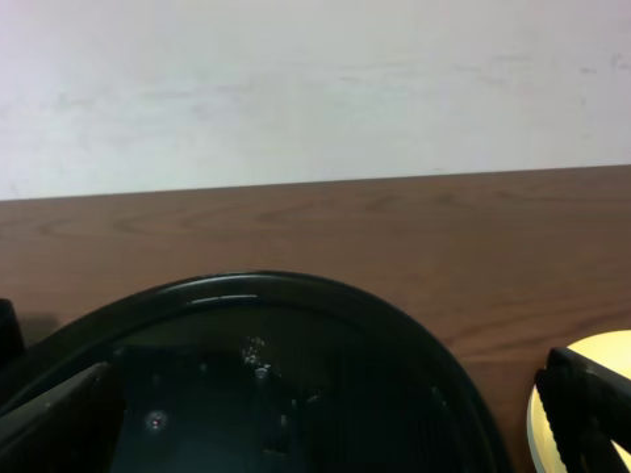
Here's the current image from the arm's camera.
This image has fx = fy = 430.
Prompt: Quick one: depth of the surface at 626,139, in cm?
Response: 55.8 centimeters

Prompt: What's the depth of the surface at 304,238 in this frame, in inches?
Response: 19.2 inches

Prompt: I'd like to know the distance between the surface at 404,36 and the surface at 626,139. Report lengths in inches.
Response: 13.0 inches

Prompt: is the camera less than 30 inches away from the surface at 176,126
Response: yep

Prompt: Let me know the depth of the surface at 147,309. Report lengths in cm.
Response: 37.7 centimeters

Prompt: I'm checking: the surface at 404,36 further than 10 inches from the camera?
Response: yep

